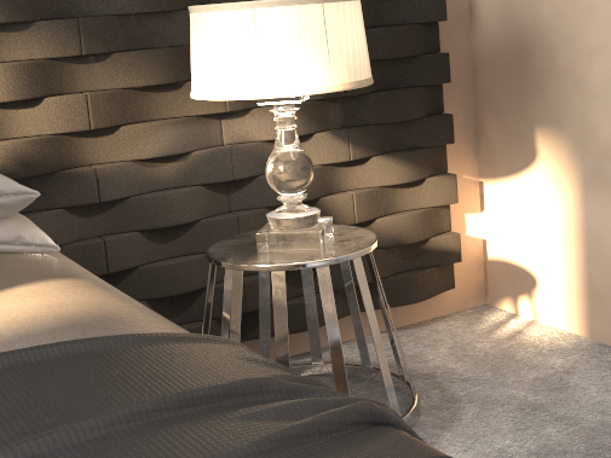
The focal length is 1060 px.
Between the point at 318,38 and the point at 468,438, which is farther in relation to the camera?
the point at 468,438

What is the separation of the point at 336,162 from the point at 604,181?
80cm

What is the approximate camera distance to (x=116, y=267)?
9.69 feet

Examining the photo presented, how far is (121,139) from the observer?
2.93 metres

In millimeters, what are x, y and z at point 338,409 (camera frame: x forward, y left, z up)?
(1270, -39, -212)

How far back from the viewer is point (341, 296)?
336 centimetres

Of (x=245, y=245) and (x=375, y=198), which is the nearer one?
(x=245, y=245)

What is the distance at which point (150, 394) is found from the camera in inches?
53.3

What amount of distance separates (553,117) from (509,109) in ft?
0.69

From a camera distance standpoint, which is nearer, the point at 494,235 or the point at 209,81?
the point at 209,81

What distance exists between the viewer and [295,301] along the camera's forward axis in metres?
3.25

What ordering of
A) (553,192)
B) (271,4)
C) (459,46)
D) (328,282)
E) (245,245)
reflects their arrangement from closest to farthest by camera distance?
(271,4) → (328,282) → (245,245) → (553,192) → (459,46)

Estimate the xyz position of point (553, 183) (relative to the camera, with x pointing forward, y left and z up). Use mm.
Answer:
(3296, -775, 144)

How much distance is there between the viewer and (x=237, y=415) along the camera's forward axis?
128 centimetres

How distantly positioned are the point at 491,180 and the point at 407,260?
41 cm

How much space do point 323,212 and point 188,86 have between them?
59 cm

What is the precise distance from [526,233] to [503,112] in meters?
0.40

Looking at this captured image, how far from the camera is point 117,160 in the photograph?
9.63ft

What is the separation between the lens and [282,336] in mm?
2594

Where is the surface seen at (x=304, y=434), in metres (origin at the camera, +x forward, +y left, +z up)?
(1.21, 0.00, -0.23)

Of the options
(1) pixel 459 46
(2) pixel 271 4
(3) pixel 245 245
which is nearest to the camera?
(2) pixel 271 4

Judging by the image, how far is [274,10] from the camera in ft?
8.02

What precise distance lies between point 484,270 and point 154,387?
97.0 inches
